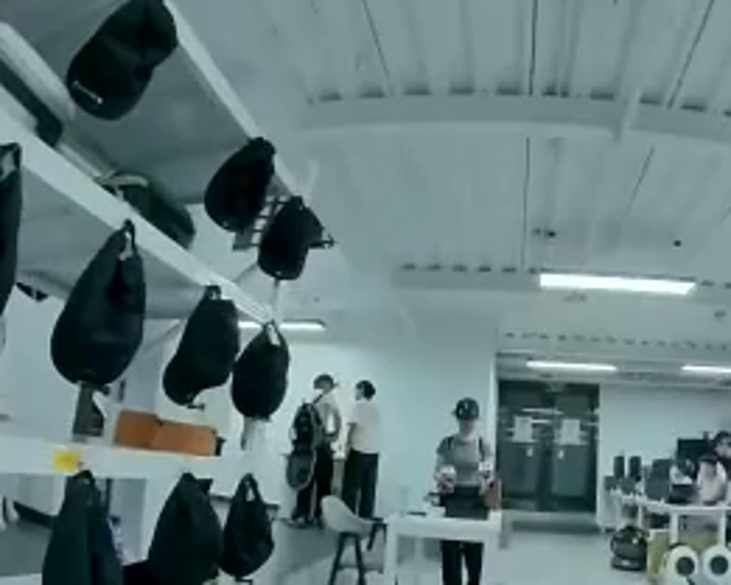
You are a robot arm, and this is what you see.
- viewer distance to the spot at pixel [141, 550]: 119 cm
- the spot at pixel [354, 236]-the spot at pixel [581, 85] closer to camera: the spot at pixel [581, 85]
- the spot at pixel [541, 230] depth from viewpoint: 317 cm
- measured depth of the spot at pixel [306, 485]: 421 cm
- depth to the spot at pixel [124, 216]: 80 cm
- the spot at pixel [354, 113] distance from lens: 234 cm
